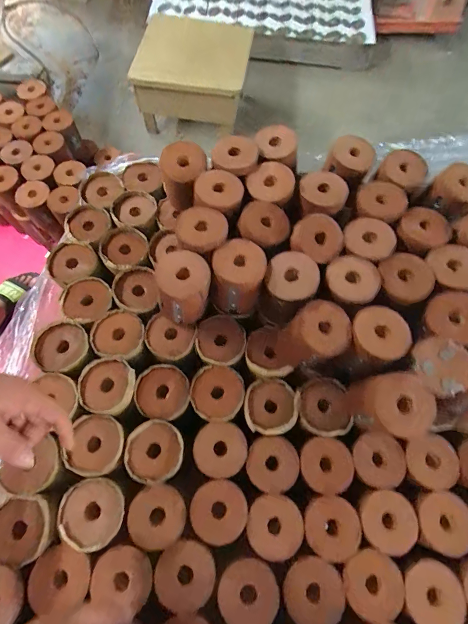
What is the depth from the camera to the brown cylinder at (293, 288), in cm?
54.5
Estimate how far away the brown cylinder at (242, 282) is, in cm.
55.3
